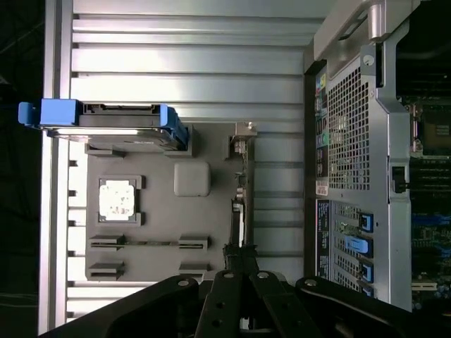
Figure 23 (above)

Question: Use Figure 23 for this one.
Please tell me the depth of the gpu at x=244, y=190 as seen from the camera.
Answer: approx. 28.8 centimetres

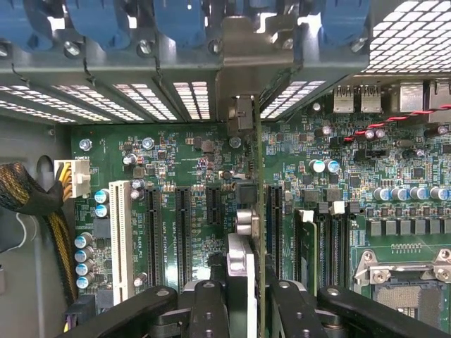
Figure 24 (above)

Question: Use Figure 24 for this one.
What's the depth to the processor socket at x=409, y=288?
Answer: approx. 19.4 centimetres

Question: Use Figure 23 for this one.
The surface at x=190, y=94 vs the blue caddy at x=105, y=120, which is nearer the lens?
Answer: the blue caddy at x=105, y=120

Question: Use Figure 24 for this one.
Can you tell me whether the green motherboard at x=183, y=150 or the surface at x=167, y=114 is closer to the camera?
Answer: the surface at x=167, y=114

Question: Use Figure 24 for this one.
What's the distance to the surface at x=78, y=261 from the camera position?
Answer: approx. 18.2 centimetres

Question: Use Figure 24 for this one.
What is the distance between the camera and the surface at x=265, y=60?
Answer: approx. 8.0 centimetres

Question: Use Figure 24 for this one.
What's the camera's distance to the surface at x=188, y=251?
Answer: approx. 18.9 centimetres

